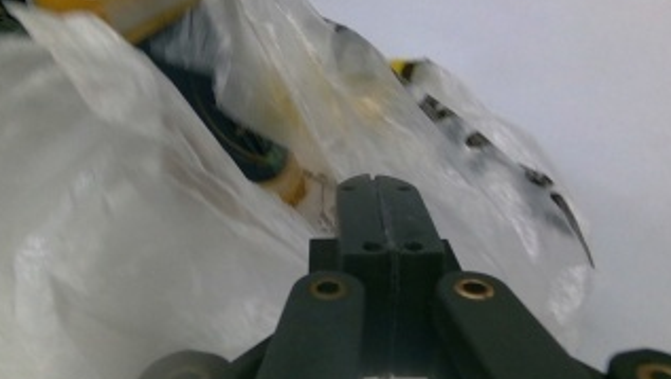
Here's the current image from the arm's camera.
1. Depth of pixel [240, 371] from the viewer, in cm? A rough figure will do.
approx. 6 centimeters
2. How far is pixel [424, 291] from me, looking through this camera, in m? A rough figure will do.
approx. 0.08 meters
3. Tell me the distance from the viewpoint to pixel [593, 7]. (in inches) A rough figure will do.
approx. 12 inches
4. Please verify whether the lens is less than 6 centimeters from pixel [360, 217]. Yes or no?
no
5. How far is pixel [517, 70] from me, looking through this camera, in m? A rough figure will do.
approx. 0.26 meters
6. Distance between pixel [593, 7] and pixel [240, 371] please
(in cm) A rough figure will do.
approx. 32 centimeters
